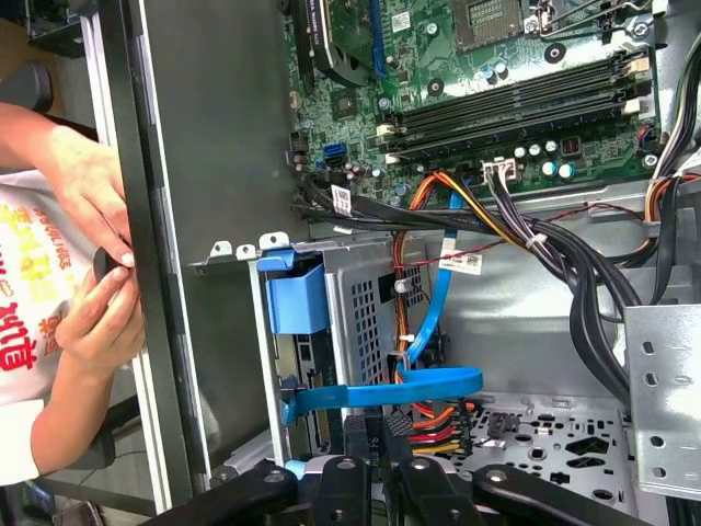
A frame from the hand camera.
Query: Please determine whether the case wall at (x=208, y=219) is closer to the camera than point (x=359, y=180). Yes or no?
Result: Yes.
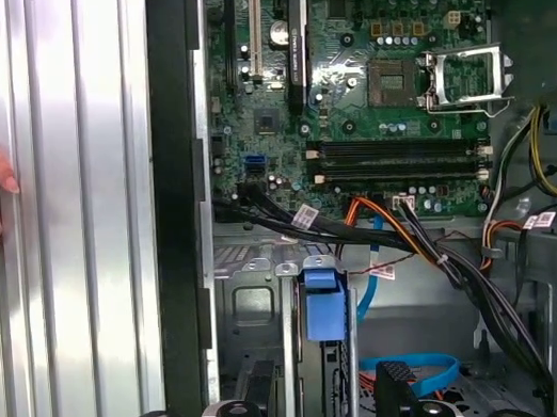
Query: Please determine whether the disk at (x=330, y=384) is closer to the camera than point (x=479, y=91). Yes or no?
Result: Yes.
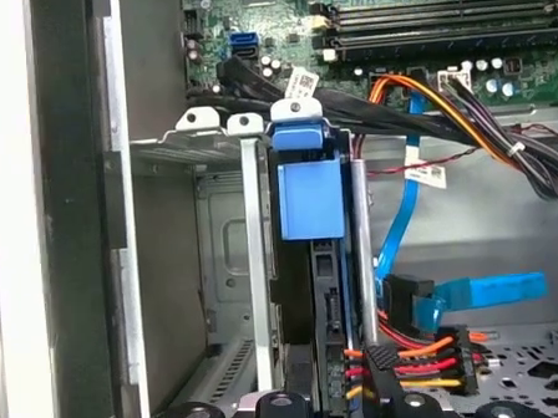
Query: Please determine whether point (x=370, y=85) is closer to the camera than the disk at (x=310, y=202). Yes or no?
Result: No.
